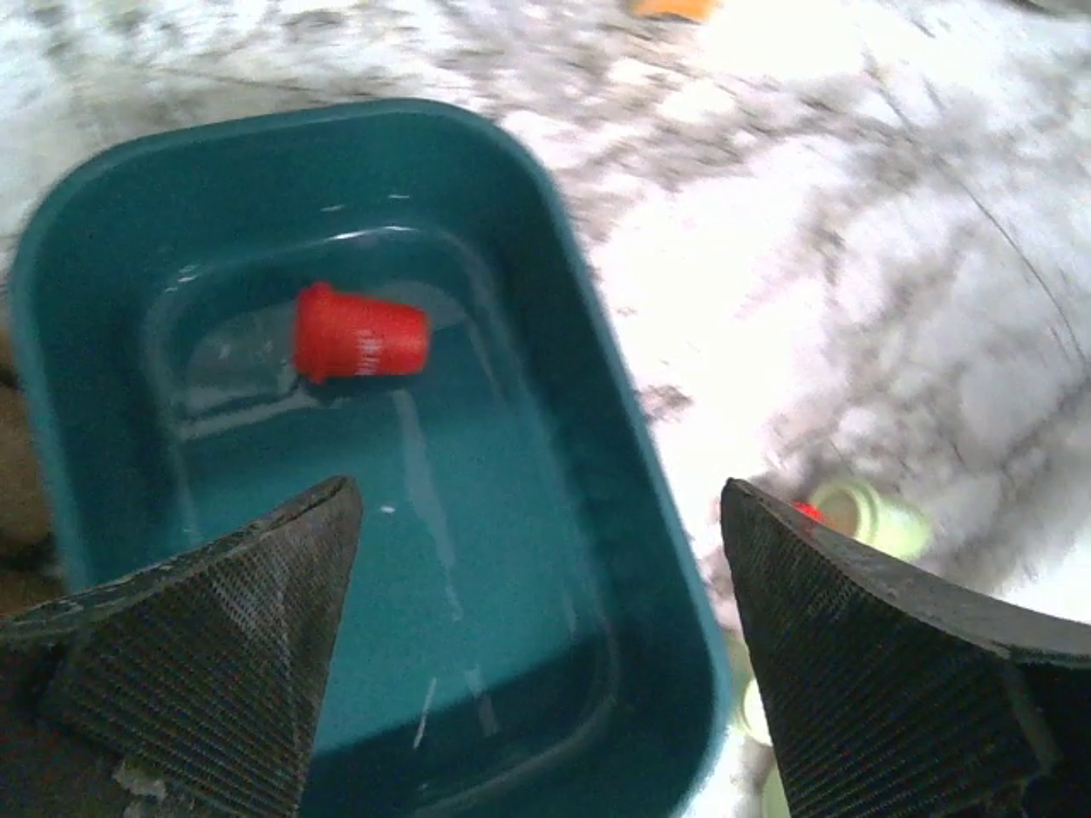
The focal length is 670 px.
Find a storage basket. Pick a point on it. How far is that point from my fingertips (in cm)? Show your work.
Where the fingertips would meet: at (517, 492), depth ≈ 15.0 cm
Storage basket: at (580, 341), depth ≈ 22.6 cm
Ahead = object depth - fingertip depth = 22.6 - 15.0 = 7.6 cm
Right of the fingertips ≈ 1.8 cm
Down from the fingertips ≈ -4.2 cm
Distance = √(ahead² + right² + down²) = √(7.6² + 1.8² + (-4.2)²) = 8.9 cm
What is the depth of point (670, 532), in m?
0.21
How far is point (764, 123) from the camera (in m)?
0.33
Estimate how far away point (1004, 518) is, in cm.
31.7
